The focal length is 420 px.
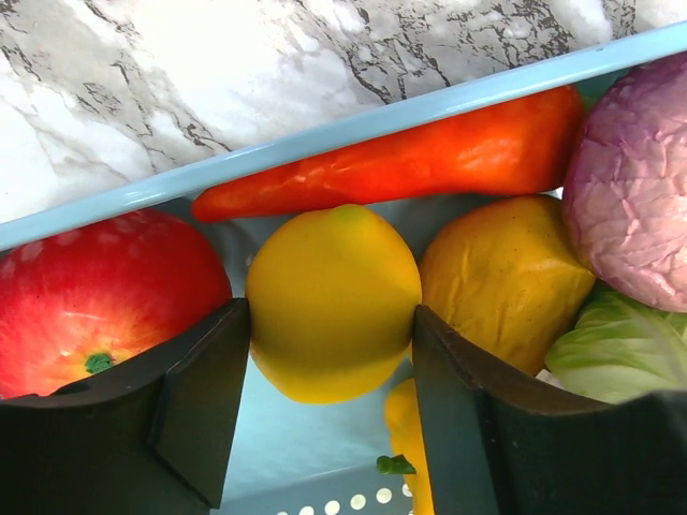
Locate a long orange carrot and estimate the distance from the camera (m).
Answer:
[429,161], 0.141 m

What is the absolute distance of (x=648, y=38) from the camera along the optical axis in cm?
8.6

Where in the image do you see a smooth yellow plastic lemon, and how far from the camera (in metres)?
[333,295], 0.128 metres

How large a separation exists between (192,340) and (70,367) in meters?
0.041

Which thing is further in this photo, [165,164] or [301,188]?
[165,164]

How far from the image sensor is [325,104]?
166mm

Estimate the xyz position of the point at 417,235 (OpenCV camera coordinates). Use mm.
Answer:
(31, -12, 188)

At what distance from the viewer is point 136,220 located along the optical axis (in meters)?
0.136

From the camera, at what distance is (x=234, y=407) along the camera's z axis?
0.409 ft

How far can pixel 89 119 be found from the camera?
0.536ft

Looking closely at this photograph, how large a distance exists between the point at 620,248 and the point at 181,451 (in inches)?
4.70

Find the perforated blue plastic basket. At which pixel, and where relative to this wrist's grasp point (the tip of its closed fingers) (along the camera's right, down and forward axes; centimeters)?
(429, 108), offset (2.4, -5.2, -6.0)

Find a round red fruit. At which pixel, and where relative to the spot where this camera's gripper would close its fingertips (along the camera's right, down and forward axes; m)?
(97,290), offset (-0.063, -0.011, -0.034)

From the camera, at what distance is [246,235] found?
0.184 meters

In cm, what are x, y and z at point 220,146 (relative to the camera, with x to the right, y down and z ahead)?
(-5.1, -4.7, 17.0)

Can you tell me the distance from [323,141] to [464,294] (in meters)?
0.084

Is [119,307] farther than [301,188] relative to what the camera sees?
No

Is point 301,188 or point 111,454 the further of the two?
point 301,188

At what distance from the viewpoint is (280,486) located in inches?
10.00

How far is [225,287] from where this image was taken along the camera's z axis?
0.497 feet

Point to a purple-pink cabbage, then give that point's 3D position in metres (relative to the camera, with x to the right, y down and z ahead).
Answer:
[633, 182], at (0.073, -0.020, 0.106)
